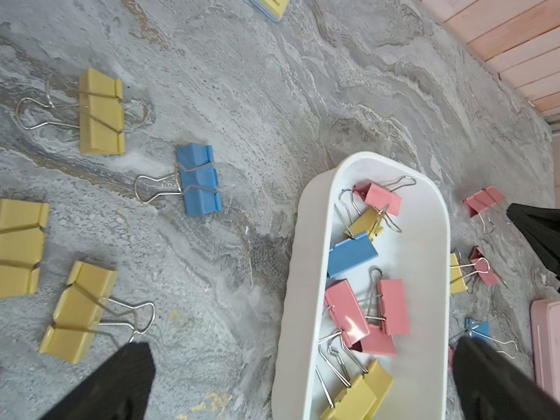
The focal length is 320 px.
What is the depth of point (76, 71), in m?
0.219
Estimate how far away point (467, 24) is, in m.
0.528
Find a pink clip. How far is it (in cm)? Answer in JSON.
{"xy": [341, 302], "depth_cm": 29.7}
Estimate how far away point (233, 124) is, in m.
0.279
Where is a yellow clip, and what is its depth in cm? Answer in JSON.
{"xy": [102, 120], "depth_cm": 20.7}
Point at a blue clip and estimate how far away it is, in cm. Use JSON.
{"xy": [350, 252], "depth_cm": 30.4}
